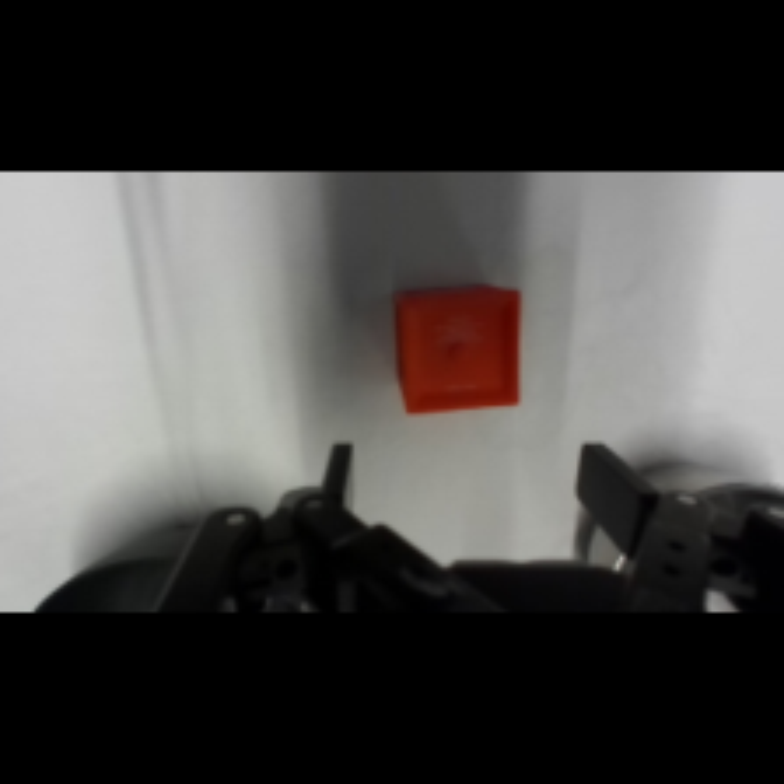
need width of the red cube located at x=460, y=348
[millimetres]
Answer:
56 mm
